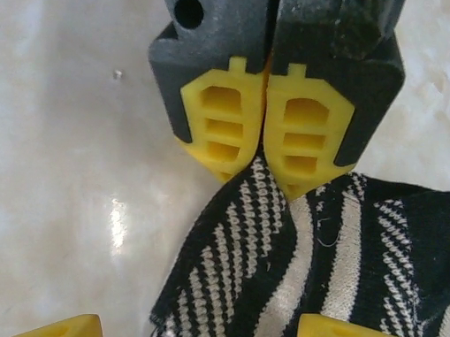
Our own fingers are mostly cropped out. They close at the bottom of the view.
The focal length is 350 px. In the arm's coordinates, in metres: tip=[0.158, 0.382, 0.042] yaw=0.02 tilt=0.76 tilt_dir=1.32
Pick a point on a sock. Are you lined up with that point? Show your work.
Sock: pixel (368, 252)
Going straight down, the gripper lands at: (187, 328)
Error right in the image ≈ 0.074 m
Error up in the image ≈ 0.026 m
Image right, in the arm's axes = (cos(yaw), sin(yaw)) = (cos(0.02), sin(0.02)) = (1.000, 0.020)
Image up, in the arm's axes = (-sin(yaw), cos(yaw)) = (-0.020, 1.000)
Move = error right × image right + error up × image up = 0.074 × (1.000, 0.020) + 0.026 × (-0.020, 1.000) = (0.073, 0.027) m
New position = tip + move = (0.158, 0.382) + (0.073, 0.027) = (0.231, 0.409) m
Length of the move = √(0.073² + 0.027²) = 0.078 m
Lined up (within 0.02 m)? 0.078 ≥ 0.02, so no
